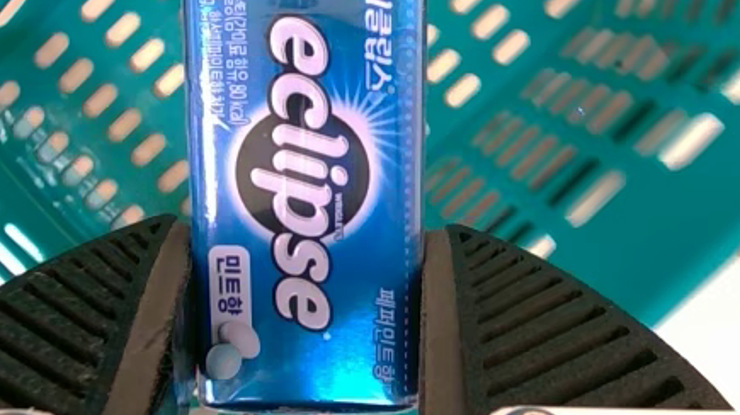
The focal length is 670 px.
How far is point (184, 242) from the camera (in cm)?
11.2
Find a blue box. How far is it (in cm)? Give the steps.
Location: (307, 34)
Endpoints: (191, 178), (421, 178)
Apparent size = 421 − 191 = 230 px
True size ≈ 3.8 cm
Distance from the camera = focal length × true size / apparent size = 670 × 3.8 / 230 = 11.1 cm
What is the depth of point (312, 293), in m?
0.111
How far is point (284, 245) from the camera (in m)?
0.110
